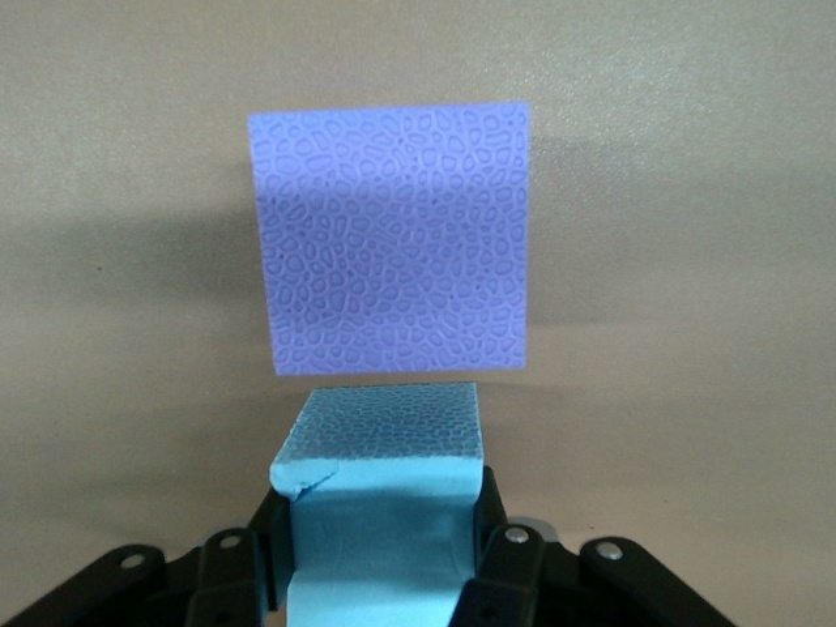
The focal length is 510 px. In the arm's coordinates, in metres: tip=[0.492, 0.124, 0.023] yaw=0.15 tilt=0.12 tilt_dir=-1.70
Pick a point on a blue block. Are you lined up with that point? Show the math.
Blue block: at (379, 464)
Where the gripper would land: (388, 499)
Error right in the image ≈ 0.000 m
Error up in the image ≈ 0.025 m
Image right, in the arm's axes = (cos(yaw), sin(yaw)) = (cos(0.15), sin(0.15)) = (0.989, 0.149)
Image up, in the arm's axes = (-sin(yaw), cos(yaw)) = (-0.149, 0.989)
Move = error right * image right + error up * image up = 0.000 * (0.989, 0.149) + 0.025 * (-0.149, 0.989) = (-0.004, 0.025) m
Goal = tip + move = (0.492, 0.124) + (-0.004, 0.025) = (0.488, 0.149) m
Distance to move = sqrt((-0.004)^2 + 0.025^2) = 0.025 m
Lined up (within 0.02 m)? 0.025 >= 0.02, so no
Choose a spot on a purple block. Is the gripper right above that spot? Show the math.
Purple block: at (393, 209)
Where the gripper would land: (388, 499)
Error right in the image ≈ 0.007 m
Error up in the image ≈ 0.093 m
Image right, in the arm's axes = (cos(yaw), sin(yaw)) = (cos(0.15), sin(0.15)) = (0.989, 0.149)
Image up, in the arm's axes = (-sin(yaw), cos(yaw)) = (-0.149, 0.989)
Move = error right * image right + error up * image up = 0.007 * (0.989, 0.149) + 0.093 * (-0.149, 0.989) = (-0.007, 0.093) m
Goal = tip + move = (0.492, 0.124) + (-0.007, 0.093) = (0.485, 0.217) m
Distance to move = sqrt((-0.007)^2 + 0.093^2) = 0.093 m
Lined up (within 0.02 m)? 0.093 >= 0.02, so no
